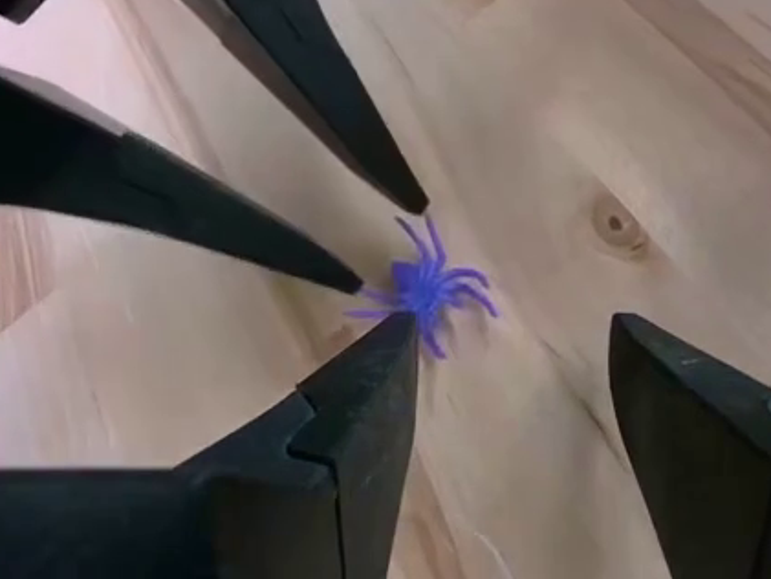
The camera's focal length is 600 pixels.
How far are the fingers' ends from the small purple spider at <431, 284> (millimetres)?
33 mm
